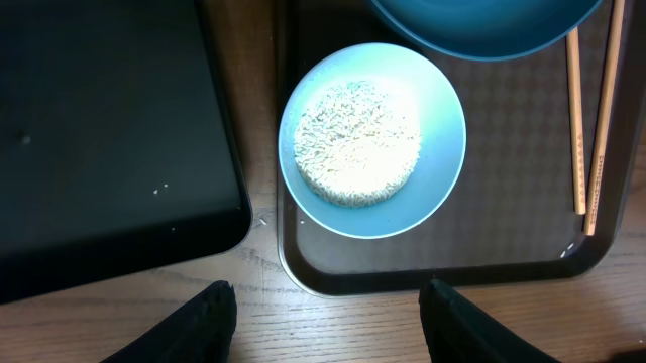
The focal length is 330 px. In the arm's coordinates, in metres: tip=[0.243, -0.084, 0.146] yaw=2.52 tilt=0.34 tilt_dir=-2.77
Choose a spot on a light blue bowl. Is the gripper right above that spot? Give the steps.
Light blue bowl: pixel (389, 64)
Going straight down, the gripper lands at: (285, 193)
Gap right in the image ~ 0.066 m
Gap up in the image ~ 0.089 m
Image right, in the arm's axes = (cos(yaw), sin(yaw)) = (cos(2.52), sin(2.52)) = (-0.813, 0.582)
Image up, in the arm's axes = (-sin(yaw), cos(yaw)) = (-0.582, -0.813)
Move = gap right * image right + gap up * image up = 0.066 * (-0.813, 0.582) + 0.089 * (-0.582, -0.813) = (-0.105, -0.034) m
Target = tip + move = (0.243, -0.084) + (-0.105, -0.034) = (0.138, -0.118) m
Distance to move = sqrt((-0.105)**2 + (-0.034)**2) = 0.110 m
Lined up (within 0.02 m)? 0.110 >= 0.02, so no
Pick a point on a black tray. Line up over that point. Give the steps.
Black tray: pixel (501, 236)
Going straight down, the gripper lands at: (285, 193)
Gap right in the image ~ 0.189 m
Gap up in the image ~ -0.046 m
Image right, in the arm's axes = (cos(yaw), sin(yaw)) = (cos(2.52), sin(2.52)) = (-0.813, 0.582)
Image up, in the arm's axes = (-sin(yaw), cos(yaw)) = (-0.582, -0.813)
Move = gap right * image right + gap up * image up = 0.189 * (-0.813, 0.582) + (-0.046) * (-0.582, -0.813) = (-0.127, 0.147) m
Target = tip + move = (0.243, -0.084) + (-0.127, 0.147) = (0.116, 0.063) m
Distance to move = sqrt((-0.127)**2 + 0.147**2) = 0.194 m
Lined up before the move (within 0.02 m)? 0.194 >= 0.02, so no
